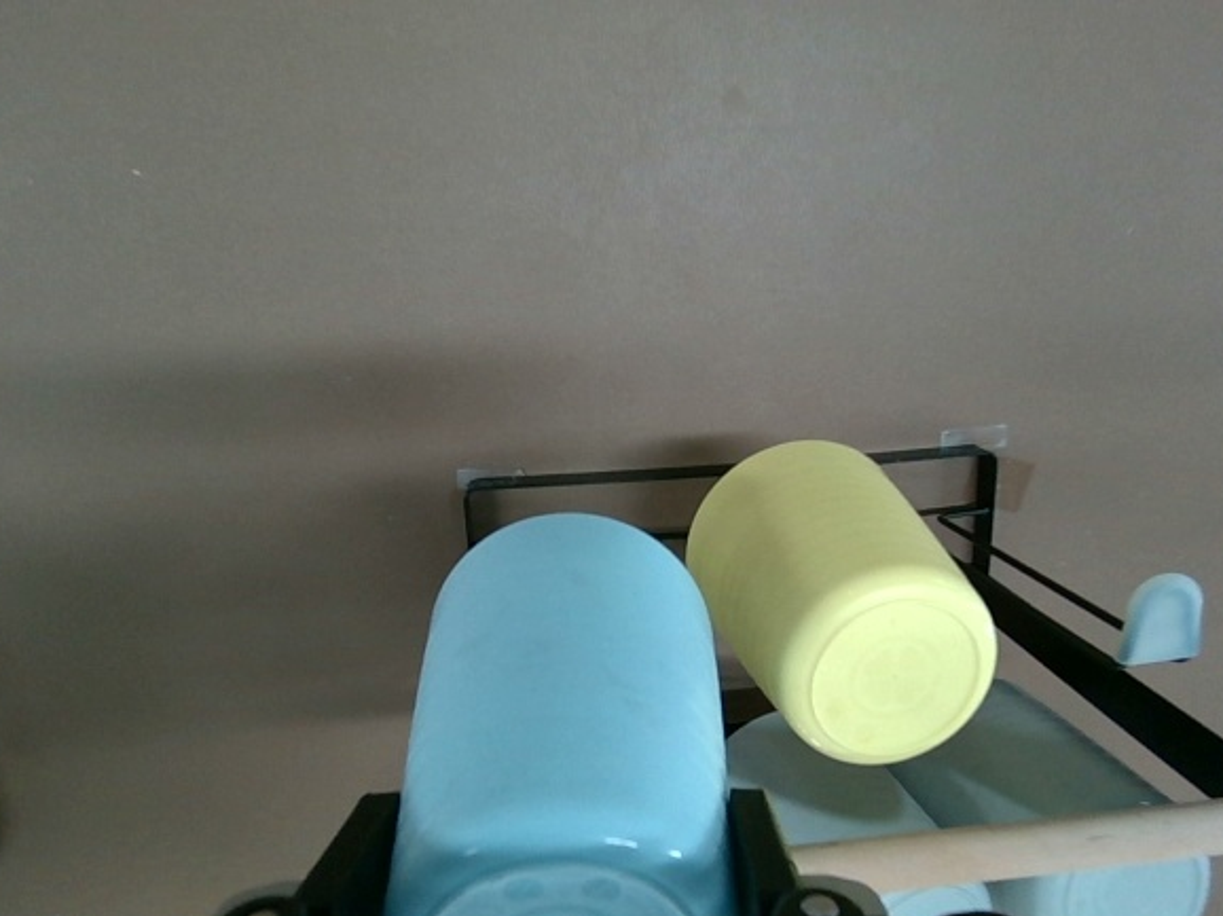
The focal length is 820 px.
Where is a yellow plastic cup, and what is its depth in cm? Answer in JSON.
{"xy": [838, 601], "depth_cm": 19.7}
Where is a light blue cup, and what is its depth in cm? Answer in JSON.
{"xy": [561, 866], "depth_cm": 11.2}
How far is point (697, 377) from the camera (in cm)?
34.1
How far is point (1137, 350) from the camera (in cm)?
36.0
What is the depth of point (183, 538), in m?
0.335
